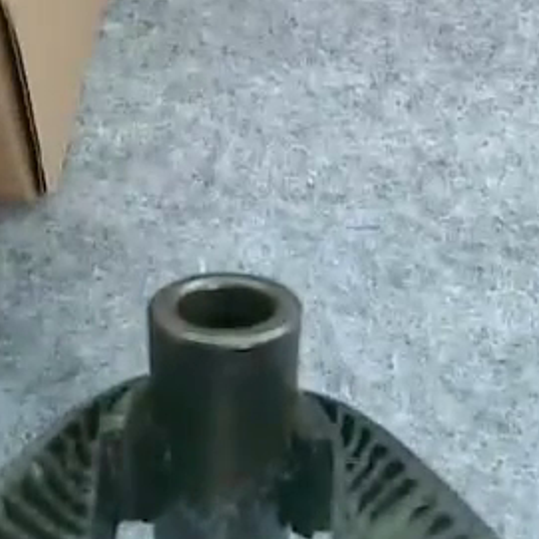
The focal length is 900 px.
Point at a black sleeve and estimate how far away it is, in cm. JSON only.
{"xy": [221, 360], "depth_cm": 10.3}
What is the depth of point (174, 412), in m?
0.109
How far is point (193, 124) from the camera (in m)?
0.212
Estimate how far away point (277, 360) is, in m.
0.106
